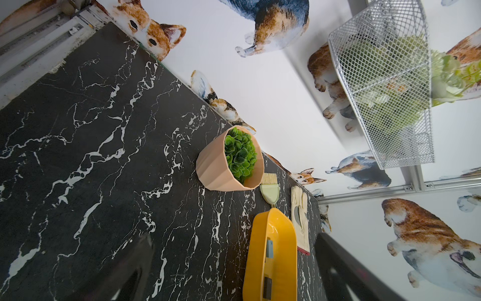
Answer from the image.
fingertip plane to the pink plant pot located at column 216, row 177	22 cm
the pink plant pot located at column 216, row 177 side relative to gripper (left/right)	left
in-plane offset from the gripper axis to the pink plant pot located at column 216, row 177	left: 4 cm; down: 12 cm
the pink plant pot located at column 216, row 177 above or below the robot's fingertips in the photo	above
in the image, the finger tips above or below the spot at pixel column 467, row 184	below
